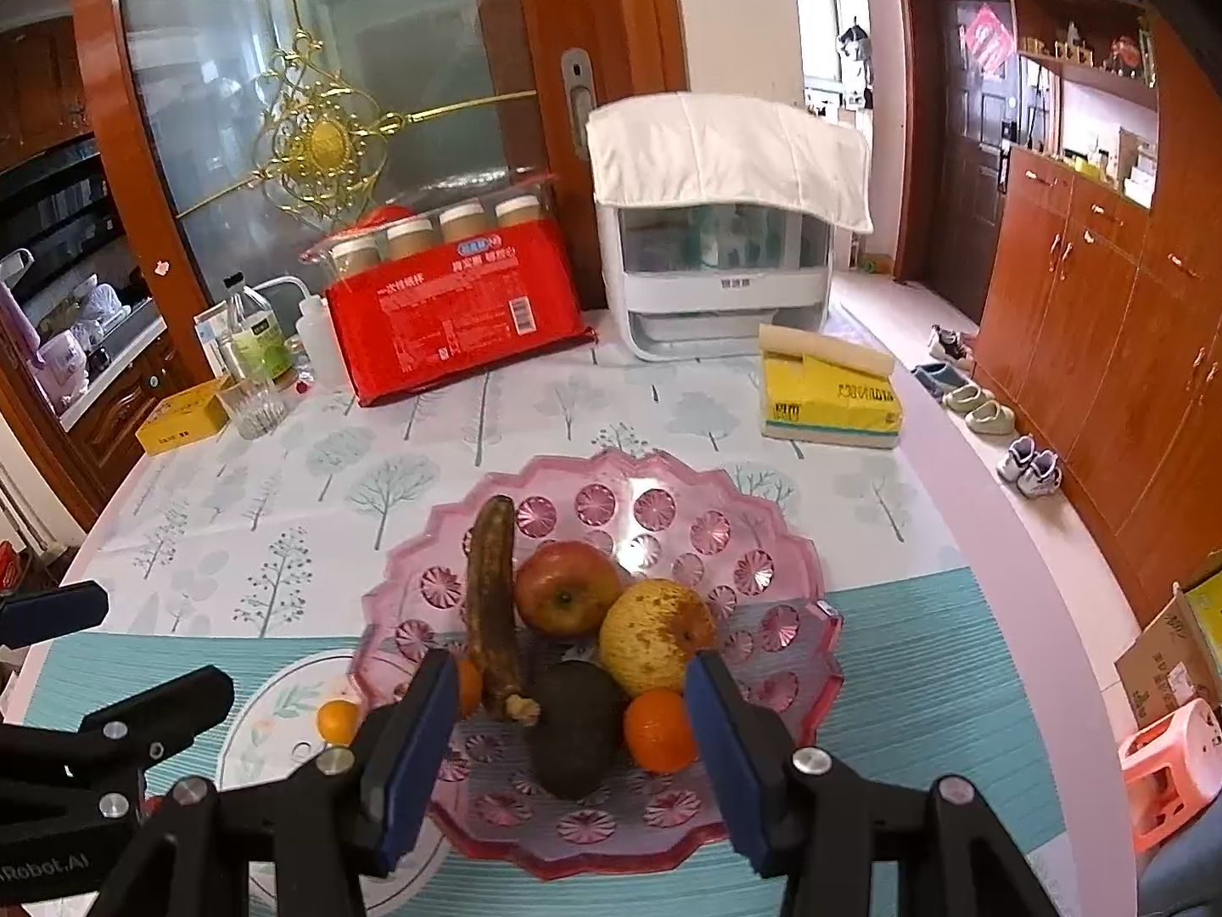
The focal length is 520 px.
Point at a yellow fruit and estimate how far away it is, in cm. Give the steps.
Position in the image: (656, 627)
Edges: (620, 684), (688, 589)
Size in pixels = sqrt((688 - 620)^2 + (684 - 589)^2) = 117 px
Actual size ≈ 6.6 cm
Depth = focal length * actual size / size in pixels = 520 * 6.6 / 117 = 29.3 cm
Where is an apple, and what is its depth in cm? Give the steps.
Position in the image: (567, 585)
Edges: (536, 630), (593, 547)
Size in pixels = sqrt((593 - 536)^2 + (630 - 547)^2) = 101 px
Actual size ≈ 6.2 cm
Depth = focal length * actual size / size in pixels = 520 * 6.2 / 101 = 31.9 cm
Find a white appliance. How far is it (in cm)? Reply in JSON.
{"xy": [722, 198], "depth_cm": 39.6}
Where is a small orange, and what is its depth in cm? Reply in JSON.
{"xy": [661, 742], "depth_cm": 23.8}
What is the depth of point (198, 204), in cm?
54.5
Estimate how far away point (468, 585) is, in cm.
32.1
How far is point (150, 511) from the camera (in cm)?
53.7
